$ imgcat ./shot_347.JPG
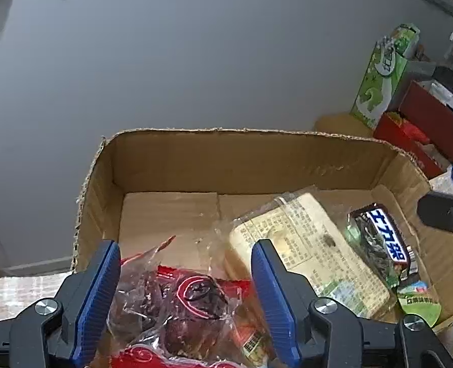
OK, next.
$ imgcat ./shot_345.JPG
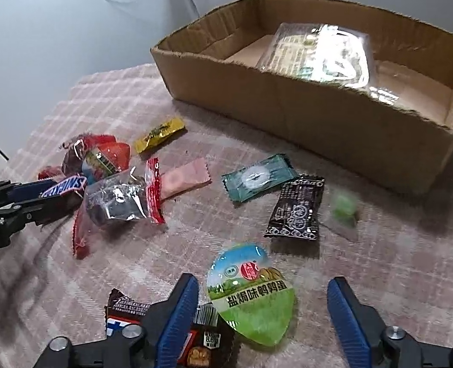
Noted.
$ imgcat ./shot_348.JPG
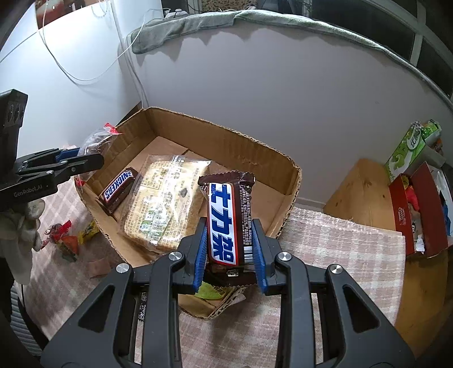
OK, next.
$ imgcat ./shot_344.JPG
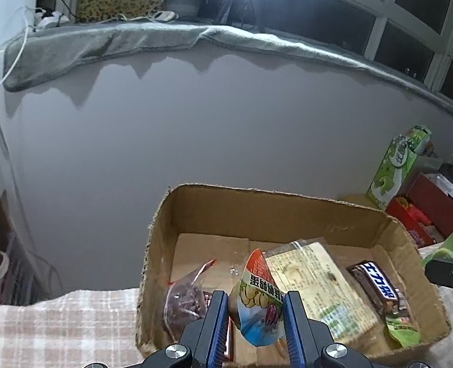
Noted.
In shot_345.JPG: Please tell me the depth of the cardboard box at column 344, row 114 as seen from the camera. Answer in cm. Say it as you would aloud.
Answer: Twelve centimetres
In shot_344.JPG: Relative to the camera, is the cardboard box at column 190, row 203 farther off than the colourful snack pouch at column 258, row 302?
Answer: Yes
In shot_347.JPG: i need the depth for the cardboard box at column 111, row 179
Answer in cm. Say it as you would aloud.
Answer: Twenty-two centimetres
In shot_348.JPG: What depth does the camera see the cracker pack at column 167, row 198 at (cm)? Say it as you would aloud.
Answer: Eighteen centimetres
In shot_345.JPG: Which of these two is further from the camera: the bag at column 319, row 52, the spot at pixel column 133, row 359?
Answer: The bag at column 319, row 52
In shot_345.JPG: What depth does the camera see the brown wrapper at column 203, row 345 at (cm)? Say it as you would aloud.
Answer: Eleven centimetres
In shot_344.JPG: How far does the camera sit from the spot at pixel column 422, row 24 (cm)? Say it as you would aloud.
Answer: One hundred twenty-seven centimetres
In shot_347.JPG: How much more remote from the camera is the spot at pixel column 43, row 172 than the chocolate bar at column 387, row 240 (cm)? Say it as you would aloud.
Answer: Thirty-five centimetres
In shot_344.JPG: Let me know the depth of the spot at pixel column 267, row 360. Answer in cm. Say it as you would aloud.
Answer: Eighteen centimetres
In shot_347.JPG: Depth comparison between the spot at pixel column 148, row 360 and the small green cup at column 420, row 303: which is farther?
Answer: The small green cup at column 420, row 303
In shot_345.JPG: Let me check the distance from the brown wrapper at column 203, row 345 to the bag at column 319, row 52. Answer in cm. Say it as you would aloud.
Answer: Twenty-one centimetres
